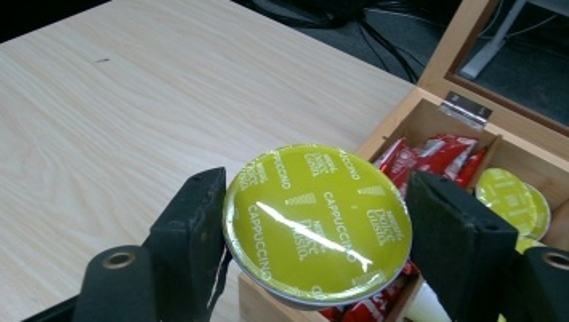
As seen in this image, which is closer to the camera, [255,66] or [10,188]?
[10,188]

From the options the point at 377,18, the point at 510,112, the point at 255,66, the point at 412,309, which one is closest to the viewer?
the point at 412,309

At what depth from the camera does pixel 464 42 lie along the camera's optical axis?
29.1cm

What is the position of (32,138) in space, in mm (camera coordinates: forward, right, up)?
(331, -239, 21)

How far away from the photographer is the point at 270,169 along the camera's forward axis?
9.2cm

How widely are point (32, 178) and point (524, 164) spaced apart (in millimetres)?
415

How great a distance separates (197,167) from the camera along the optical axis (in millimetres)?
325

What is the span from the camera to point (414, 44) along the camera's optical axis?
1782 millimetres

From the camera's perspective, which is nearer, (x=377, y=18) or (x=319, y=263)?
(x=319, y=263)

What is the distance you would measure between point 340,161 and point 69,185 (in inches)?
11.40

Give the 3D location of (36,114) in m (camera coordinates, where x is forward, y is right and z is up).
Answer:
(0.351, -0.250, 0.047)

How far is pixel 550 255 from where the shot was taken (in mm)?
63

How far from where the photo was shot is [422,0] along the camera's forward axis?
79.25 inches

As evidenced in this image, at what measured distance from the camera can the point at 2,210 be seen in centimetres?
28.0

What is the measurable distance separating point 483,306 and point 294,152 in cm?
5.6

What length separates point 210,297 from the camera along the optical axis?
0.257 ft

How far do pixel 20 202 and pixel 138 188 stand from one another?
0.093 metres

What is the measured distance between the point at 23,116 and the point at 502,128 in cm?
44.7

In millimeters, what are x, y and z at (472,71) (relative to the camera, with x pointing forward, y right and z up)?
(1618, 871, 416)

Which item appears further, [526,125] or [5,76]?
[5,76]

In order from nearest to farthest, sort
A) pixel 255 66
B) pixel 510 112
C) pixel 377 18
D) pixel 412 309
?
pixel 412 309 < pixel 510 112 < pixel 255 66 < pixel 377 18

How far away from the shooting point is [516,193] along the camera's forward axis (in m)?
0.259

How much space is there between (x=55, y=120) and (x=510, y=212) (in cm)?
41.2
